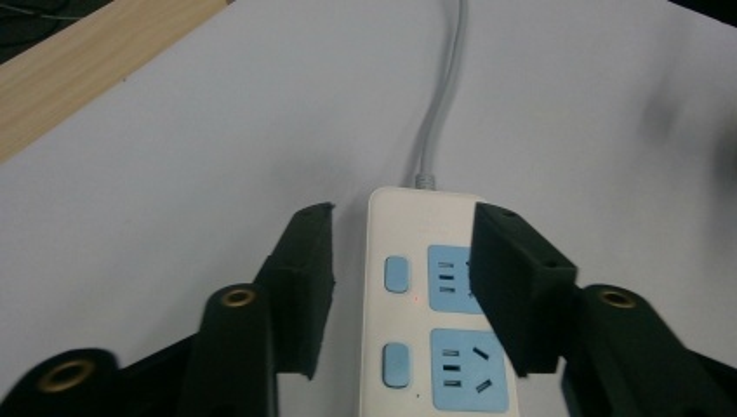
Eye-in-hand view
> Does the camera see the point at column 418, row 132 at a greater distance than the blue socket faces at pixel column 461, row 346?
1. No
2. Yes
2.
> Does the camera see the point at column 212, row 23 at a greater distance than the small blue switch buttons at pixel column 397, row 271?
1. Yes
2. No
1.
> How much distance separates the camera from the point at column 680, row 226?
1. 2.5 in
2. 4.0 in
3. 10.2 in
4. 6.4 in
3.
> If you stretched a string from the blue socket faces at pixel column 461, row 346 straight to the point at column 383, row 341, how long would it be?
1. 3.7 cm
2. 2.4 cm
1.
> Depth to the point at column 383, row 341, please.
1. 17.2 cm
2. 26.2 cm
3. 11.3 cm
1.
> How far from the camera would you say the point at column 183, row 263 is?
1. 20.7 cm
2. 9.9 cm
1.
